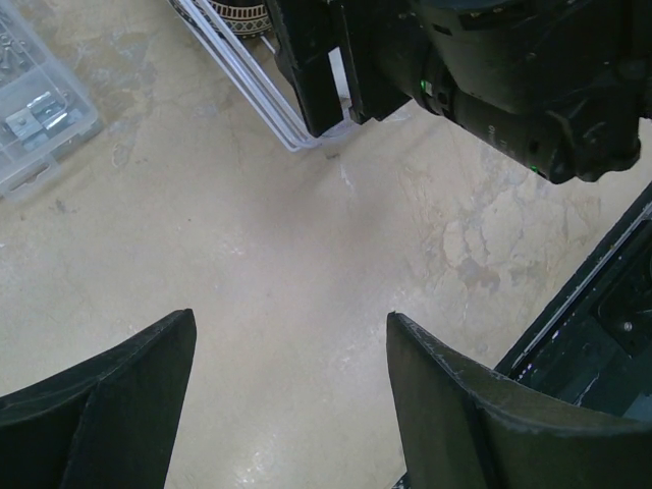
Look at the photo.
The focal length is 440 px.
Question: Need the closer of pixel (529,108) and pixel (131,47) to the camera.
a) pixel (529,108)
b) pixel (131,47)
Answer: a)

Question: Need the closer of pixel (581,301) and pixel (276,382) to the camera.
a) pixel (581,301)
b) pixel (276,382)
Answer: b)

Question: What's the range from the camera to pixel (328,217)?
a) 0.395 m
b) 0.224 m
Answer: a)

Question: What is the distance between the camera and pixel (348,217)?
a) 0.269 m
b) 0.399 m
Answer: b)

